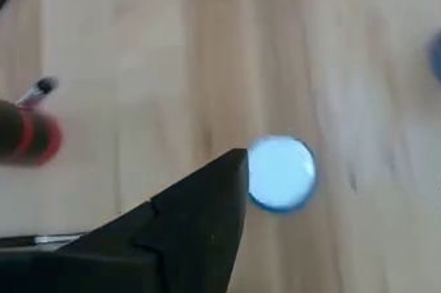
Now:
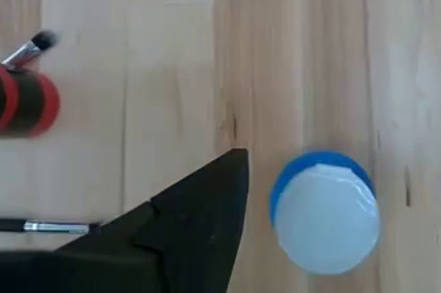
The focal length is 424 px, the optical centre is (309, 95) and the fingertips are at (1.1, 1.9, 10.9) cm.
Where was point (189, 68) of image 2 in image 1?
[168, 100]
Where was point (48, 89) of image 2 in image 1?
[53, 123]
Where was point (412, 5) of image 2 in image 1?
[341, 37]
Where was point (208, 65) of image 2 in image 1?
[183, 97]
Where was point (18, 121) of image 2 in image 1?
[30, 150]
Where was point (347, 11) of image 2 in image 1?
[291, 45]
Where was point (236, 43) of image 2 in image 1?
[205, 78]
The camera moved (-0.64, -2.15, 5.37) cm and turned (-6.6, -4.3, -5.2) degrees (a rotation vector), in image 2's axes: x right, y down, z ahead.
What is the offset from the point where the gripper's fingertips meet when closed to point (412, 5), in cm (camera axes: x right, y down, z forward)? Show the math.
Match in image 1: (341, 37)
Lens distortion: small
With the camera's turn undone = (341, 37) rotated by (6.6, 4.3, 5.2) degrees = (382, -10)
Disparity in x = 382 - 412 = -30 px
Pixels from centre = 382 - 309 = 73 px
Depth = (focal length × move right - pixels from centre × move ahead) / disparity = (424 × (-0.64) - 73 × 5.37) / (-30) = (-271.36 - 392.01) / (-30) = -663.37 / (-30) = 22.1 cm
Right of the camera = (x - centre x) × depth / focal length = (412 - 309) × 22.1 / 424 = 5.4 cm
Down from the camera = (y - centre y) × depth / focal length = (5 - 95) × 22.1 / 424 = -4.7 cm
Offset = (right, down, depth) - fingertips = (5.4, -4.7, 22.1) - (1.1, 1.9, 10.9) = (4.3, -6.6, 11.2) cm
Between the fingers? no
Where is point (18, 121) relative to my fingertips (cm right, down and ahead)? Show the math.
Match in image 1: (30, 150)
Lens distortion: small
With the camera's turn undone = (30, 150) rotated by (6.6, 4.3, 5.2) degrees = (73, 77)
Disparity in x = 73 - 18 = 55 px
Pixels from centre = 73 - 309 = -236 px
Depth = (focal length × move right - pixels from centre × move ahead) / disparity = (424 × (-0.64) - (-236) × 5.37) / 55 = (-271.36 - (-1267.32)) / 55 = 995.96 / 55 = 18.1 cm
Right of the camera = (x - centre x) × depth / focal length = (18 - 309) × 18.1 / 424 = -12.4 cm
Down from the camera = (y - centre y) × depth / focal length = (121 - 95) × 18.1 / 424 = 1.1 cm
Offset = (right, down, depth) - fingertips = (-12.4, 1.1, 18.1) - (1.1, 1.9, 10.9) = (-13.5, -0.8, 7.2) cm
Between the fingers? no
